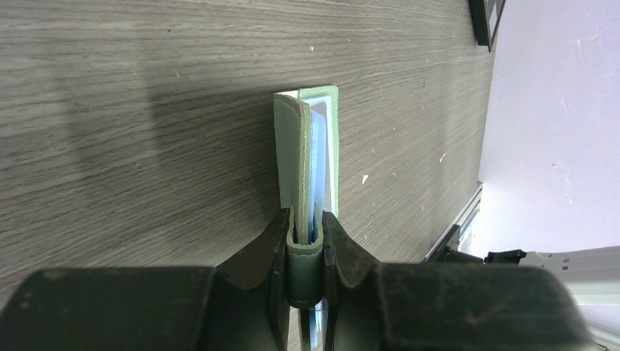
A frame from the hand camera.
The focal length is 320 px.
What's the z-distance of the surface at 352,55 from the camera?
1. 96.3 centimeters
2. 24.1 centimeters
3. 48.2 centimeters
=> 2
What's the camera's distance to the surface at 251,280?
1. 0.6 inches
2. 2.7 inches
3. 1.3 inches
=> 2
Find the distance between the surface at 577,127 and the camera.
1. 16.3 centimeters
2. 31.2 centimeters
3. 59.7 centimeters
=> 3
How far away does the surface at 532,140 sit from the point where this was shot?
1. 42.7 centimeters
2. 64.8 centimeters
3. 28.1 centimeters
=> 2
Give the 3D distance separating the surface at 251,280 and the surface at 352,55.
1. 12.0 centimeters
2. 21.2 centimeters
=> 2
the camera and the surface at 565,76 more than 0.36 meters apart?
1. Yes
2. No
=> 1
